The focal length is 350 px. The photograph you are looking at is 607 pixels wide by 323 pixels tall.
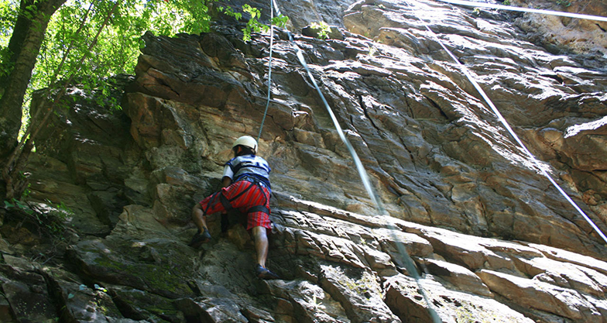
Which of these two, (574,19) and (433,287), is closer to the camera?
(433,287)

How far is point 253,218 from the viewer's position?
4.94 metres

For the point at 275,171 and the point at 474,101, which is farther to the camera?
the point at 474,101

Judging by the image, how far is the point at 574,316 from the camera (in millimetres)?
4910

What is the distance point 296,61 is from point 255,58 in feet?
4.22

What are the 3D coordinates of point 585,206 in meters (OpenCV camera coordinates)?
(6.28, 1.00, 7.86)

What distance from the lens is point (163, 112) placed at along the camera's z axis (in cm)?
681

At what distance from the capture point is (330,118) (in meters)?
8.70

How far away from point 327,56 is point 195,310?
9136 millimetres

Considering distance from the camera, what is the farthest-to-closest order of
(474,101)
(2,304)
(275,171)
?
(474,101)
(275,171)
(2,304)

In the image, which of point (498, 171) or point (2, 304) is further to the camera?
point (498, 171)

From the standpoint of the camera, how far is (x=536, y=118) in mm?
10133

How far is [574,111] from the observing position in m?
9.76

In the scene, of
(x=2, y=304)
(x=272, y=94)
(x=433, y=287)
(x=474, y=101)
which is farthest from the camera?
(x=474, y=101)

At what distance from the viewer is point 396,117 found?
9156mm

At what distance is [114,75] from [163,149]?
3358mm

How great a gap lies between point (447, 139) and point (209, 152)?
584cm

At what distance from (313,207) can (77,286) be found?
352cm

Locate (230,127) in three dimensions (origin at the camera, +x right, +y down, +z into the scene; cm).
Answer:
(-154, -72, 744)

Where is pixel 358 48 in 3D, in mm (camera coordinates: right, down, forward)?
(1866, -3811, 11906)

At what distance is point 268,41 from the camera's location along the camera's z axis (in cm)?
1050

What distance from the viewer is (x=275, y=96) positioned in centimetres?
845

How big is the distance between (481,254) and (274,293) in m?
3.71
